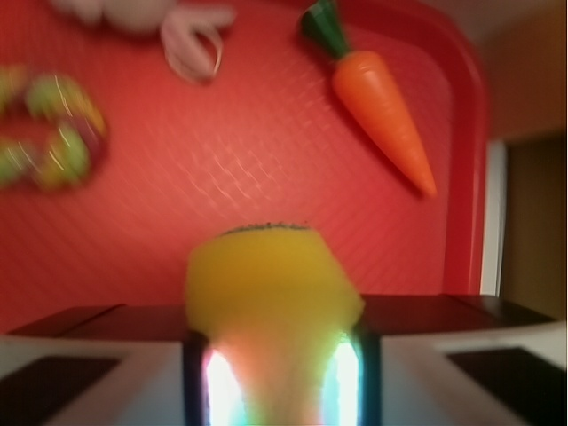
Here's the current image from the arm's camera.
Determine whether the spot at [88, 59] is positioned at a distance of less than 110 mm from the camera.
[a] Yes
[b] No
[b] No
What's the depth to the carrot located at [382, 106]?
[a] 356 mm
[b] 668 mm
[c] 190 mm
[c] 190 mm
How far is the spot at [32, 273] from where the picture was taken?
[a] 44 mm
[b] 67 mm
[c] 157 mm
[d] 102 mm
[c] 157 mm
How far from the camera would you say the spot at [155, 186] is?
[a] 175 mm
[b] 81 mm
[a] 175 mm
Assess if the spot at [474, 206] is at a larger distance from the camera than the spot at [169, 33].
[a] No
[b] Yes
[b] Yes
How much distance separates the camera from the spot at [524, 232]?
[a] 223 mm
[b] 124 mm
[a] 223 mm
